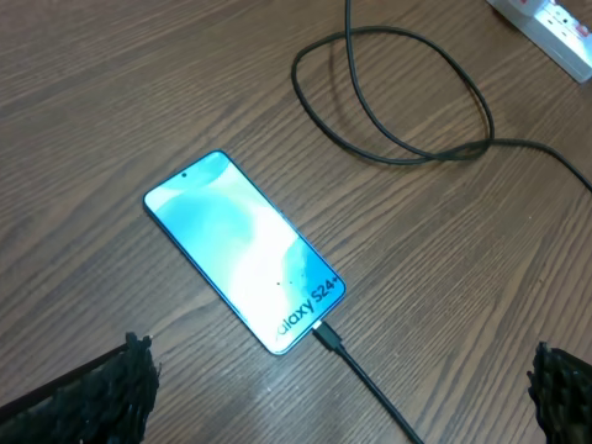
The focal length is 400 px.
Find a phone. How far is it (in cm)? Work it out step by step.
Pixel: (276, 283)
Edges: (179, 173), (313, 324)
Apparent size = √((313 − 179)² + (324 − 173)²) = 202 px
True size ≈ 15.6 cm
Depth = focal length × true size ÷ apparent size = 400 × 15.6 ÷ 202 = 30.9 cm
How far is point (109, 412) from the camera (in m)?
0.08
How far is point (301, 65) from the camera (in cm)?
39.3
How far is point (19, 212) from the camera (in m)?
0.28
